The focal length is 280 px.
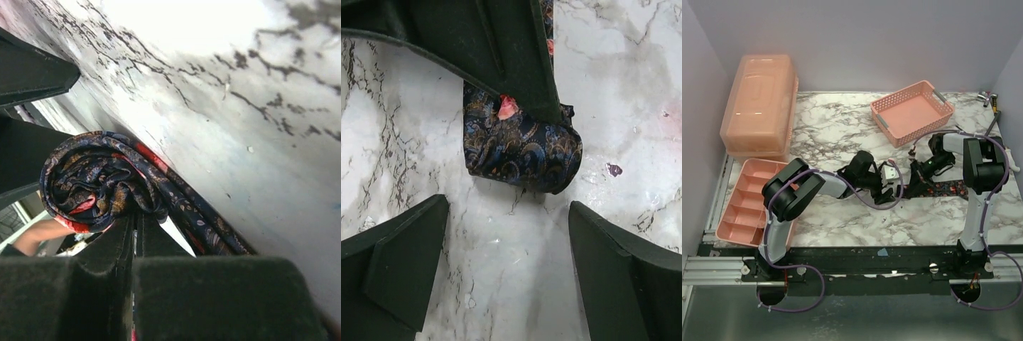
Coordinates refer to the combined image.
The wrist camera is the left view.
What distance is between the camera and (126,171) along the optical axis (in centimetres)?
12.1

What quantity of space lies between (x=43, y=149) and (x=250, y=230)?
0.469 ft

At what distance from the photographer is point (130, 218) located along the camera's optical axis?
11.6 cm

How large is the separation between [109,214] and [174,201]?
33 millimetres

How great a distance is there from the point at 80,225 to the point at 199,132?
7.6 cm

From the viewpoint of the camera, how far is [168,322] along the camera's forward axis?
0.097ft

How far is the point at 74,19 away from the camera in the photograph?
0.09 metres

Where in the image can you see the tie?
(97,178)

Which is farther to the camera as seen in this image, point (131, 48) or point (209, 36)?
point (131, 48)

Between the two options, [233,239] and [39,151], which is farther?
[39,151]

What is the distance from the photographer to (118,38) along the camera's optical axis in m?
0.07

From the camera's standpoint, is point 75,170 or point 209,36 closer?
point 209,36

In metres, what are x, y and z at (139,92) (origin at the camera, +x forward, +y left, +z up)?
(0.084, 0.010, 0.023)

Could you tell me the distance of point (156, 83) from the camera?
0.07m

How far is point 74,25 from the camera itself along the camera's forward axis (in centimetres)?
8.8

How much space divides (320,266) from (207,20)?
60mm

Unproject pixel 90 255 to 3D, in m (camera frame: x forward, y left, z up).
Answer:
(0.079, 0.023, -0.025)

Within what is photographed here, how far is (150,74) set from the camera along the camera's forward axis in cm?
7.1
